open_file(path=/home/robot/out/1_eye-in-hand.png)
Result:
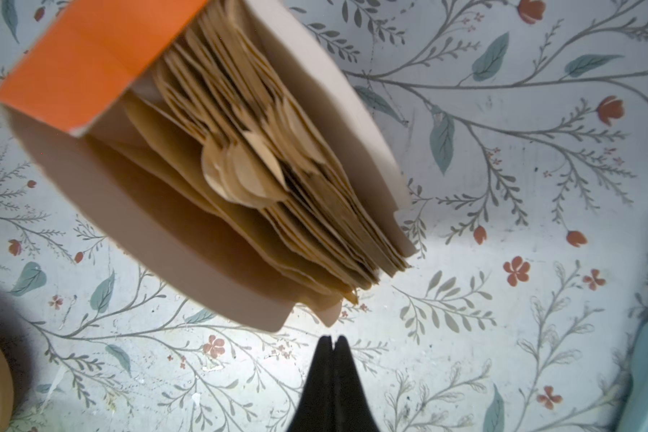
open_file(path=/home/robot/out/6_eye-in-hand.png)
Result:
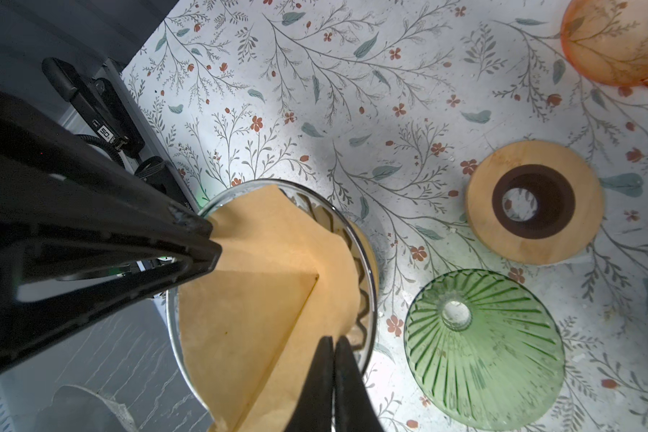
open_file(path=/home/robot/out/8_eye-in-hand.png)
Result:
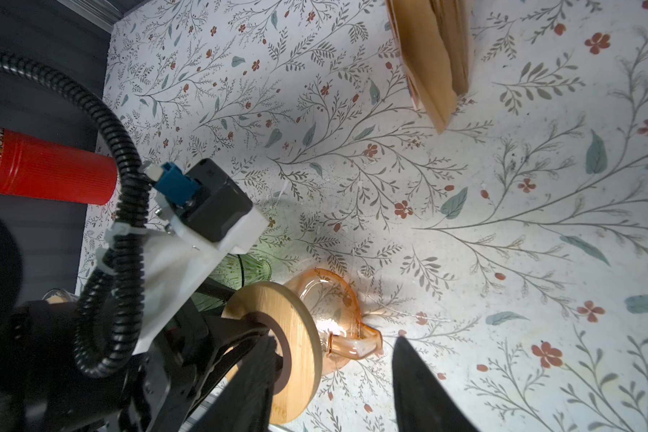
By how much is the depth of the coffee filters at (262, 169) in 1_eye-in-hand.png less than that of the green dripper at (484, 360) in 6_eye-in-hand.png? 0.161m
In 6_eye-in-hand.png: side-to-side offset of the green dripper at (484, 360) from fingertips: right: 0.140m
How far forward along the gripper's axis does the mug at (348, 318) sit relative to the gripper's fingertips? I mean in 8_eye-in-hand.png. 0.133m
